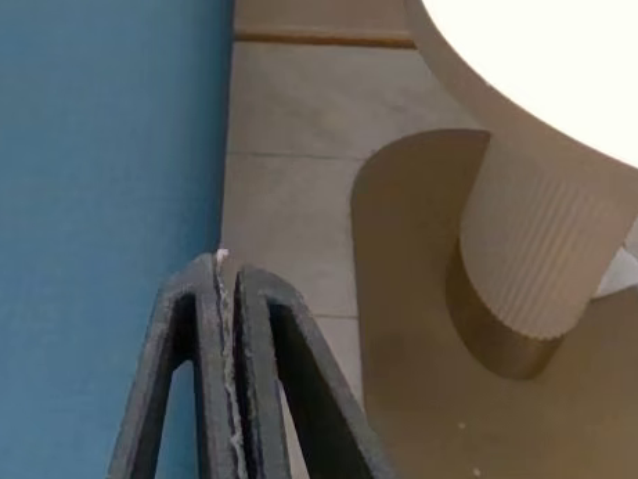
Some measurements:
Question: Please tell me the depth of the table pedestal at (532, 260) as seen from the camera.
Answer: 1.07 meters.

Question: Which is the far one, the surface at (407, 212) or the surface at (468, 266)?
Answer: The surface at (407, 212).

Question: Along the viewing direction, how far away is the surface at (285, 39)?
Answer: 1.67 meters.

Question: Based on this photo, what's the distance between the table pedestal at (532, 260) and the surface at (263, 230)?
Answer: 0.42 meters.

